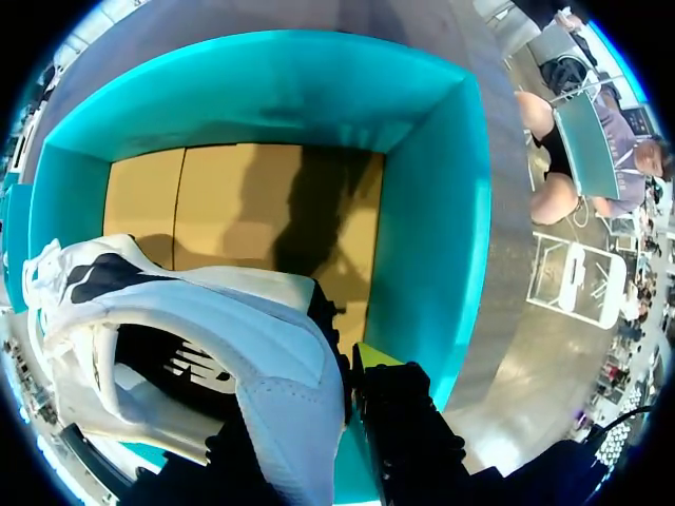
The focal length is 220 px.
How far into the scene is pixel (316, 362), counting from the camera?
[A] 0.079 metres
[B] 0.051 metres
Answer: [A] 0.079 metres
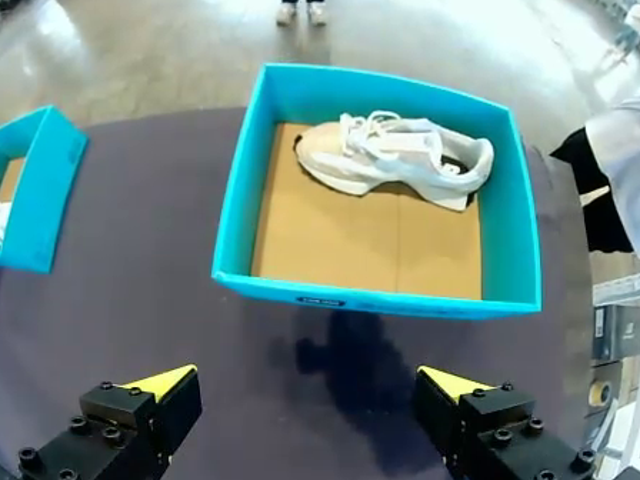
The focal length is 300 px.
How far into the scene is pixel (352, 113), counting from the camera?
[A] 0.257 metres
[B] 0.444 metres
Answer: [B] 0.444 metres
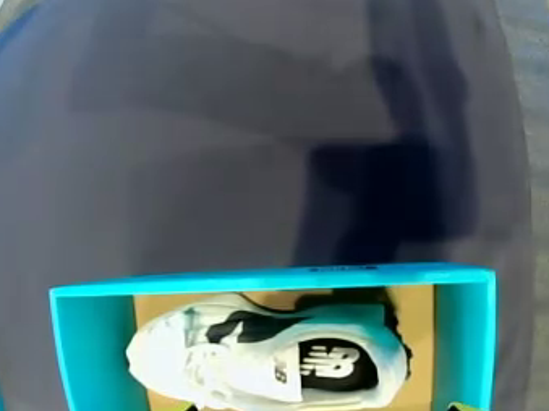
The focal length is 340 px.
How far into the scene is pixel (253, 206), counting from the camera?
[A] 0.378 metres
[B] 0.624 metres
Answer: [A] 0.378 metres
